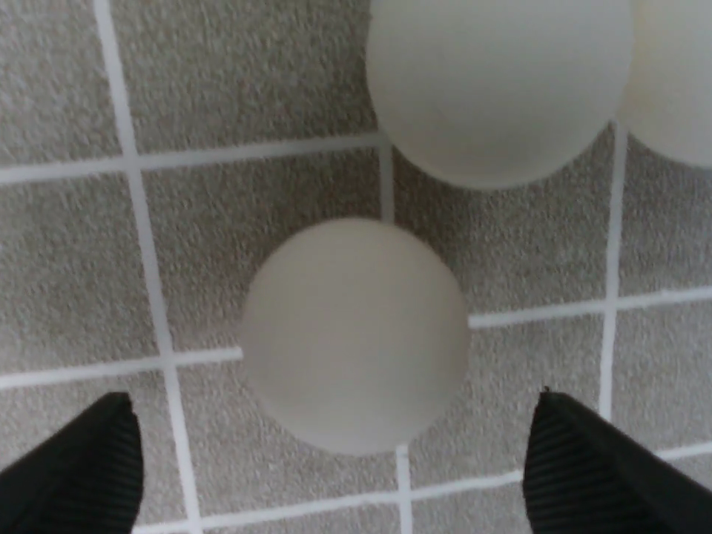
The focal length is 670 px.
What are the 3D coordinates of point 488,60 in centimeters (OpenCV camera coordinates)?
(1.9, -2.9, 9.7)

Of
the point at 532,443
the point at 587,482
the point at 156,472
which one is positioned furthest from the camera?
the point at 156,472

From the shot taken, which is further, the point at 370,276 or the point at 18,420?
the point at 18,420

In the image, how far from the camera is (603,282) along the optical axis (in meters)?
0.15

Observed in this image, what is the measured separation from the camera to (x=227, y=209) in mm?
130

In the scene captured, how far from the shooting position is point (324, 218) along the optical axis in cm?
13.4

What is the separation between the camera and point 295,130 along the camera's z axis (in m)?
0.13

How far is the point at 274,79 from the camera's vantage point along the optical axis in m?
0.12

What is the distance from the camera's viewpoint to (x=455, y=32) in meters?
0.10

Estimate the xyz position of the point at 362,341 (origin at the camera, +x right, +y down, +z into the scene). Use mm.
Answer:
(1, 12, 107)

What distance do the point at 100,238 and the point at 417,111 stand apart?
0.217 feet

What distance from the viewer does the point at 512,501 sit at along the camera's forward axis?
0.16 metres

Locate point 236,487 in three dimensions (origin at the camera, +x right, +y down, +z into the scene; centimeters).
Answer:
(-2.7, 4.9, 14.8)

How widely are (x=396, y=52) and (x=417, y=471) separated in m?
0.10

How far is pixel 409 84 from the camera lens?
10.1cm

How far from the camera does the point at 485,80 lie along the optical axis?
98mm

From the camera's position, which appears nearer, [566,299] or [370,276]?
[370,276]

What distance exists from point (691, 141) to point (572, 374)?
60 mm

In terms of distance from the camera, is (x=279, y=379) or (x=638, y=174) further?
(x=638, y=174)

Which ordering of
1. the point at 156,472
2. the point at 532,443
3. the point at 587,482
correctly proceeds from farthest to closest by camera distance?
the point at 156,472, the point at 532,443, the point at 587,482

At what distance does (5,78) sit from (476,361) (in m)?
0.11

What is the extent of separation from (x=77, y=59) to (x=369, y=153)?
0.183 feet
